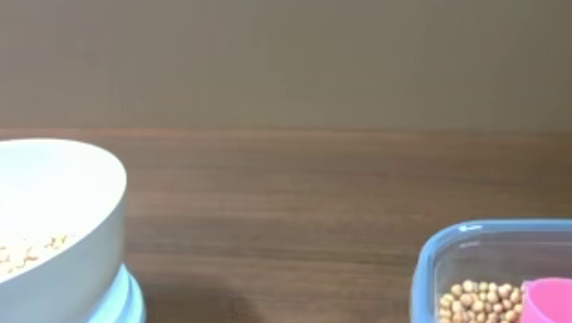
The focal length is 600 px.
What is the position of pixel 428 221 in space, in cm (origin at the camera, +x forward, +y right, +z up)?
(46.8, 11.5, -4.8)

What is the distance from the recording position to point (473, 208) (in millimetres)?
477

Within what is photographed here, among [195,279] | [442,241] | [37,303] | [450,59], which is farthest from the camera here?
[450,59]

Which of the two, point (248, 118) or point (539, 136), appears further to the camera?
point (248, 118)

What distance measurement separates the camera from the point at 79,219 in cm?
40.8

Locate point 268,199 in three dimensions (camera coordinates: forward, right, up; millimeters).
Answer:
(523, -13, -32)

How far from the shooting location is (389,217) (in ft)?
1.572

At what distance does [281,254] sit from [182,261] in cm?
7.2

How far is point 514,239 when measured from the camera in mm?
320

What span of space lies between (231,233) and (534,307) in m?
0.266

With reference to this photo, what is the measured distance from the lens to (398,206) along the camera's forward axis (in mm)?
492

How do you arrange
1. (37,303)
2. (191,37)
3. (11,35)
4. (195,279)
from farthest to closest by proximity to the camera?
(11,35) → (191,37) → (195,279) → (37,303)

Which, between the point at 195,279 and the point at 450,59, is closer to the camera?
the point at 195,279

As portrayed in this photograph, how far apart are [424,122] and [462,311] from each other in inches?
13.12

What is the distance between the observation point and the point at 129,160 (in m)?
0.617

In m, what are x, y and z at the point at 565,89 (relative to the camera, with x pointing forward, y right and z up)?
(0.569, 0.285, 0.074)

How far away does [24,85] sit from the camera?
69.8 cm

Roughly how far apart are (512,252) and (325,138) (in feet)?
1.068

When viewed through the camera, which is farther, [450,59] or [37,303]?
[450,59]

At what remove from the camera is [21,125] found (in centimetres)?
72.5

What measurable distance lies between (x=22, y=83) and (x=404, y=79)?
414 mm

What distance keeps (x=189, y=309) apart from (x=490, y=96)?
36.8cm

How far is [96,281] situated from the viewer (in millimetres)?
325
